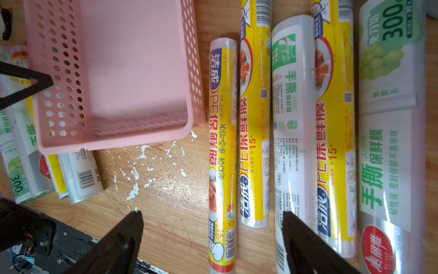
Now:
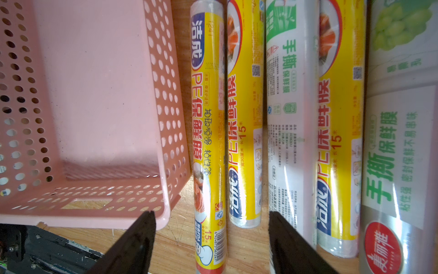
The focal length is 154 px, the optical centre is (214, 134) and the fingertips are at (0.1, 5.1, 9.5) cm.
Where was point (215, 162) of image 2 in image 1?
[228, 169]
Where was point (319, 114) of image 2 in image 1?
[317, 129]
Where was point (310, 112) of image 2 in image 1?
[309, 128]
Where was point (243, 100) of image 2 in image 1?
[253, 117]
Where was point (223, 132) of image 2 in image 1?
[235, 143]
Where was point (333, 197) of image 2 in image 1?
[331, 202]
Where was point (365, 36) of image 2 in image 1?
[353, 68]
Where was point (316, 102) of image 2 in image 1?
[314, 120]
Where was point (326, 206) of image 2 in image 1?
[326, 210]
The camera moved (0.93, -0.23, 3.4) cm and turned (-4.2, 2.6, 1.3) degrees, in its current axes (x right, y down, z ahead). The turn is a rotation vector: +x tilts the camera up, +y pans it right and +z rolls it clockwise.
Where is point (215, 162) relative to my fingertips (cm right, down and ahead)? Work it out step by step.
Same point in image 1: (228, 169)
Lens distortion: small
With the camera's turn undone = (228, 169) rotated by (4.2, -2.6, -1.3) degrees = (221, 157)
Shift in x = 221 - 215 = 6 px, too small to triangulate
Depth by eye ~ 17.7 cm
Right of the camera ~ 0.1 cm
Down from the camera ~ 3.0 cm
Offset = (right, down, depth) - fingertips = (0.1, 3.0, 17.7) - (0.1, 5.1, 9.5) = (0.0, -2.1, 8.2) cm
Between the fingers? no
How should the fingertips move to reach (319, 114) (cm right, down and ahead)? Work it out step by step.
Same point in image 1: (317, 129)
Lens distortion: small
With the camera's turn undone = (317, 129) rotated by (4.2, -2.6, -1.3) degrees = (307, 116)
Shift in x = 307 - 319 = -12 px
Pixels from centre = 307 - 214 = 93 px
Depth = (focal length * move right - pixels from centre * move ahead) / shift = (154 * 0.93 - 93 * 3.4) / (-12) = (143.22 - 316.2) / (-12) = -172.98 / (-12) = 14.4 cm
Right of the camera = (x - centre x) * depth / focal length = (319 - 214) * 14.4 / 154 = 9.8 cm
Down from the camera = (y - centre y) * depth / focal length = (114 - 134) * 14.4 / 154 = -1.9 cm
Offset = (right, down, depth) - fingertips = (9.8, -1.9, 14.4) - (0.1, 5.1, 9.5) = (9.7, -7.0, 4.9) cm
Between the fingers? no
